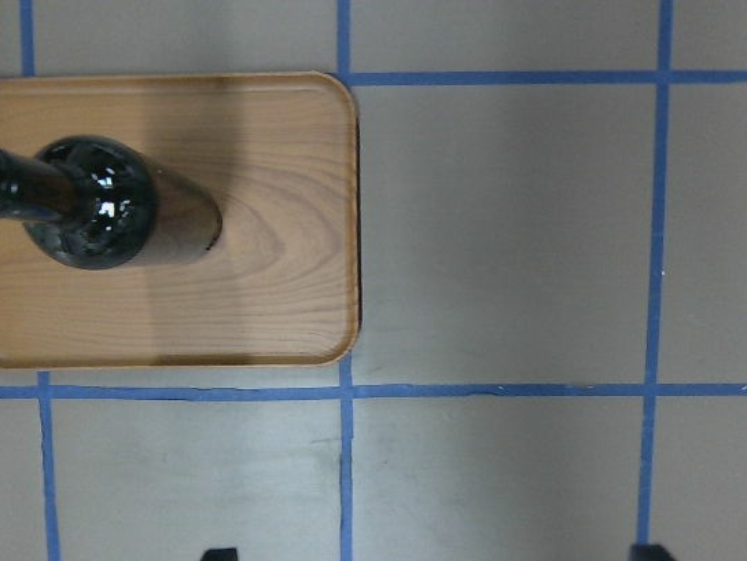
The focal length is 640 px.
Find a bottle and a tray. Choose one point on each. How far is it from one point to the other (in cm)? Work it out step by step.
Bottle: at (94, 202), depth ≈ 30.0 cm
Tray: at (268, 140), depth ≈ 48.7 cm
Offset in the image plane ≈ 9.8 cm
Depth offset = 48.7 - 30.0 = 18.7 cm
Total distance = sqrt(offset in the image plane^2 + depth offset^2) = sqrt(9.8^2 + 18.7^2) = 21.1 cm
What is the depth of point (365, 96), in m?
0.48
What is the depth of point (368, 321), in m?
0.50
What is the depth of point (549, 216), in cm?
49.4
